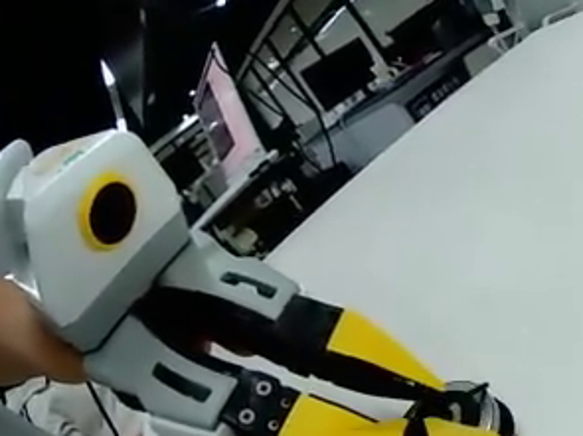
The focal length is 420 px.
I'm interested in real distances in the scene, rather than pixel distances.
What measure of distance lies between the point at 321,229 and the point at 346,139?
188.3cm

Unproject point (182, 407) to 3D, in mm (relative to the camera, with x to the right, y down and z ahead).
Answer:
(-43, 66, 138)

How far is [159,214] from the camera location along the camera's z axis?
0.171 metres

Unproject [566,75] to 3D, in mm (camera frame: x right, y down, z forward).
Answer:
(333, -186, 420)

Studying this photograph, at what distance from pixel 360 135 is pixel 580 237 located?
2.166 m

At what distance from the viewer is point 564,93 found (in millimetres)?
369

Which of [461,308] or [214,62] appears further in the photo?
[214,62]

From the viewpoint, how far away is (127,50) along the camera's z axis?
750 millimetres

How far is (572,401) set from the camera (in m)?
0.112

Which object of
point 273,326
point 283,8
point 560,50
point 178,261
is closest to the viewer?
point 273,326

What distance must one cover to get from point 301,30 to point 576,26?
419.8cm

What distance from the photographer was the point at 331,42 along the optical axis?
422.3cm

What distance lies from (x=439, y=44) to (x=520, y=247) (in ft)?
7.614

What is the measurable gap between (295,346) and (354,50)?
2665mm

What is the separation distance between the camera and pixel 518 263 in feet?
0.667

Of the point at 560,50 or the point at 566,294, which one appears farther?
the point at 560,50

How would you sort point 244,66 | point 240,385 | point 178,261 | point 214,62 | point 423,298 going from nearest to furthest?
point 240,385
point 178,261
point 423,298
point 214,62
point 244,66

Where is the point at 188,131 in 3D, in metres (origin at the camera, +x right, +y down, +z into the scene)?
(-1.321, -1.063, 5.077)

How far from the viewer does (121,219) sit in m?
0.155

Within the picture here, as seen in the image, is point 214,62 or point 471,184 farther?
point 214,62

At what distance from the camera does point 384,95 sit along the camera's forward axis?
2.069 m

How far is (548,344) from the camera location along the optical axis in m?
0.143

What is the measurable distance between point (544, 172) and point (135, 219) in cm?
27.2
